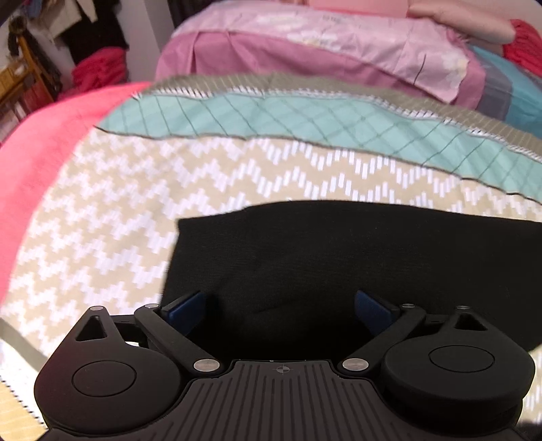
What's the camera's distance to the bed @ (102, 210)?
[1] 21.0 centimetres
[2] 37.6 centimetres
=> [1] 21.0 centimetres
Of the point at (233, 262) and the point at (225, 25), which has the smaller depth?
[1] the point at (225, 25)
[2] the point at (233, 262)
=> [2] the point at (233, 262)
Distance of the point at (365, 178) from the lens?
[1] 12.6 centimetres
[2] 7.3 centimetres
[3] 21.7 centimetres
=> [3] 21.7 centimetres
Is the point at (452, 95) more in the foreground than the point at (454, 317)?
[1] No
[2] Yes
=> [1] No
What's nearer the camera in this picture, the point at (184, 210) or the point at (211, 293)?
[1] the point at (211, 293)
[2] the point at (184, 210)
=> [1] the point at (211, 293)
